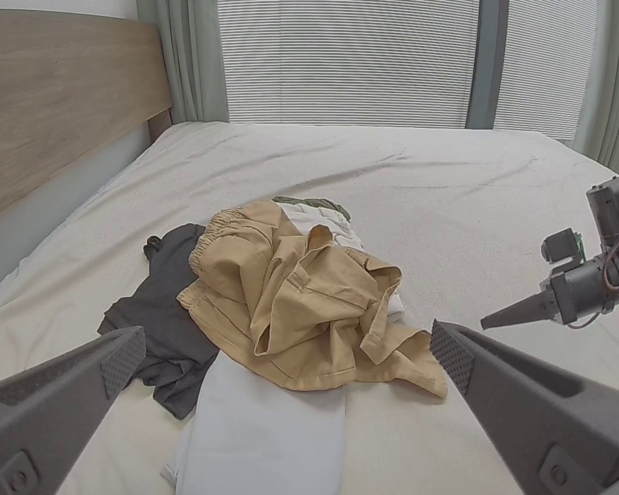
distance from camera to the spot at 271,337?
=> It's roughly 32.4 centimeters from the lens.
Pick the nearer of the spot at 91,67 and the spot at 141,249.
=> That's the spot at 141,249.
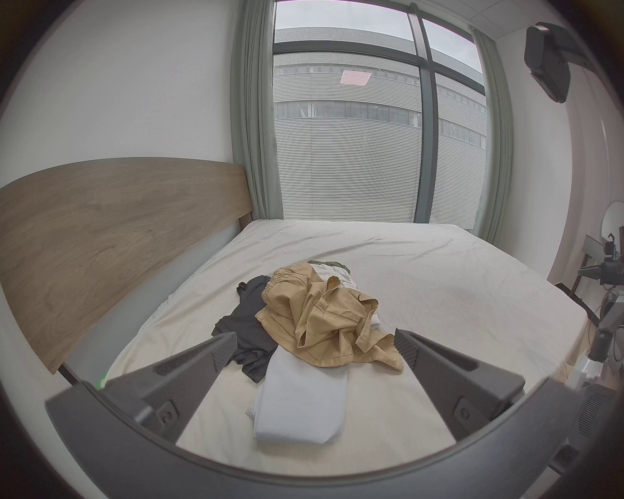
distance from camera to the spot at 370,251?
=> It's roughly 82.8 centimeters from the lens.
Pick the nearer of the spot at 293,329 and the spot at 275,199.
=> That's the spot at 293,329.
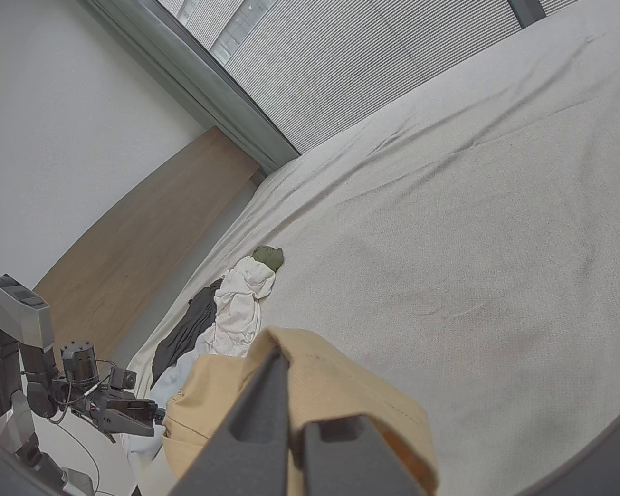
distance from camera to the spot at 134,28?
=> It's roughly 86.6 centimeters from the lens.
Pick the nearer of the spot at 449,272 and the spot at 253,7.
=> That's the spot at 449,272.
